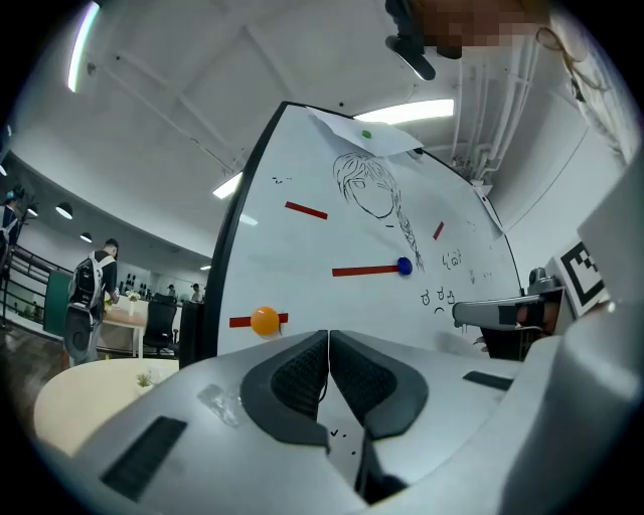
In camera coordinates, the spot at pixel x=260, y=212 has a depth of 7.6 inches.
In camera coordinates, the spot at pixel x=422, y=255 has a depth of 9.9 inches.
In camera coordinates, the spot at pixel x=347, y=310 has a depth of 7.1 inches.
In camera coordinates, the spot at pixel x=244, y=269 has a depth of 6.5 inches.
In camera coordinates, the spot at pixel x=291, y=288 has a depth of 6.8 inches.
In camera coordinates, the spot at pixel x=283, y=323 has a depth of 6.2 inches.
